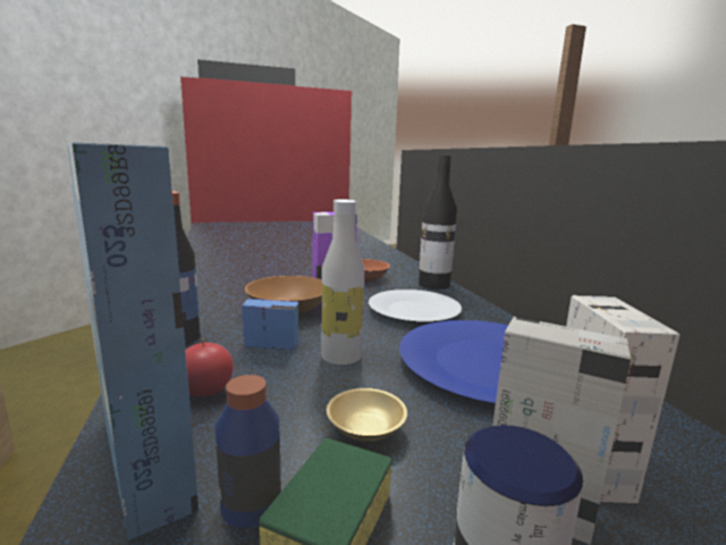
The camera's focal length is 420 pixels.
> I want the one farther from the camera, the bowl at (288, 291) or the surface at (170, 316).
The bowl at (288, 291).
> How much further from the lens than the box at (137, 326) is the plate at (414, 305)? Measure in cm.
56.2 centimetres.
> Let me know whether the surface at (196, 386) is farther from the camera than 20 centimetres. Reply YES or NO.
YES.
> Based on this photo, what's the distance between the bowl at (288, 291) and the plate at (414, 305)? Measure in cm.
26.2 centimetres.
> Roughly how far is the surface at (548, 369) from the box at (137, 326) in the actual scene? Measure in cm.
29.8 centimetres.
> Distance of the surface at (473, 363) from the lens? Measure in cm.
61.3 centimetres.
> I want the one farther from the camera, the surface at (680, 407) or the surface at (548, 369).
The surface at (680, 407).
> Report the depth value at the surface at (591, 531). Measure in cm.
32.7 centimetres.
